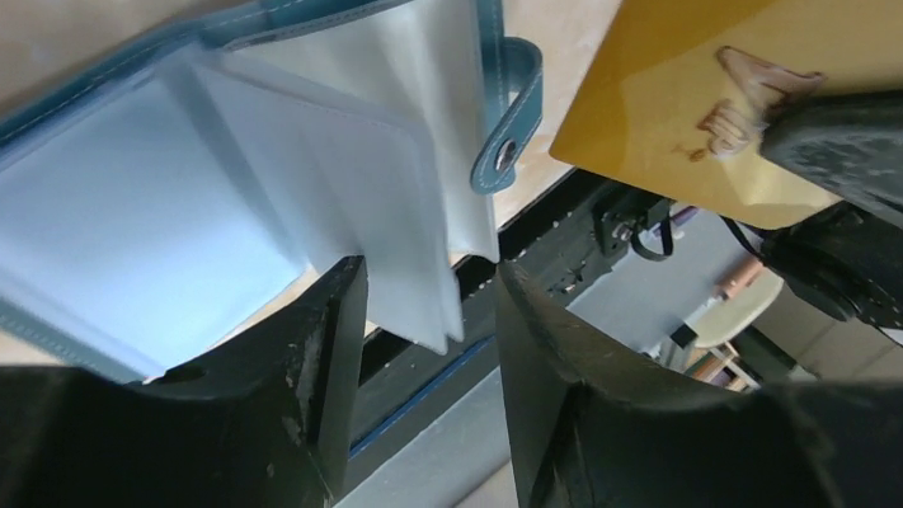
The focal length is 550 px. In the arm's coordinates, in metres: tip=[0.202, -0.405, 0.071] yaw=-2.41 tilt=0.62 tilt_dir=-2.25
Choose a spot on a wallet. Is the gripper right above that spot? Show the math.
Wallet: at (296, 133)
Spot straight below the gripper: (427, 274)
Gap right in the picture ≈ -0.020 m
Gap up in the picture ≈ 0.041 m
Picture right, in the arm's axes = (cos(yaw), sin(yaw)) = (cos(-2.41), sin(-2.41)) = (-0.744, -0.668)
Picture up, in the arm's axes = (-sin(yaw), cos(yaw)) = (0.668, -0.744)
Move = gap right × picture right + gap up × picture up = -0.020 × (-0.744, -0.668) + 0.041 × (0.668, -0.744) = (0.042, -0.017) m
Target = tip + move = (0.202, -0.405) + (0.042, -0.017) = (0.244, -0.422) m
Length of the move = √(0.042² + (-0.017)²) = 0.045 m
Lined up (within 0.02 m)? 0.045 ≥ 0.02, so no
